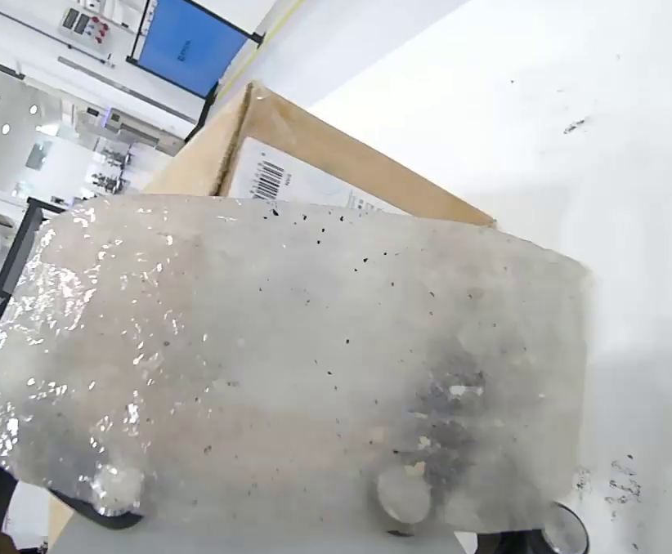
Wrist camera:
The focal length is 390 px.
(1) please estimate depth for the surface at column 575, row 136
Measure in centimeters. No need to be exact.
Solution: Looks like 20 cm.
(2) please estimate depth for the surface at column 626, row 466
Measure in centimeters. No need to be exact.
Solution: Looks like 17 cm.
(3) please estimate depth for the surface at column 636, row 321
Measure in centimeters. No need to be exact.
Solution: Looks like 17 cm.
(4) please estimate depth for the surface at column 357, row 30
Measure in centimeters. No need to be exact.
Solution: Looks like 193 cm.
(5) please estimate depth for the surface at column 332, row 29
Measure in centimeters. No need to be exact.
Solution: Looks like 220 cm.
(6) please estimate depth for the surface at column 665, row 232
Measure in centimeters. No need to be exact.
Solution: Looks like 17 cm.
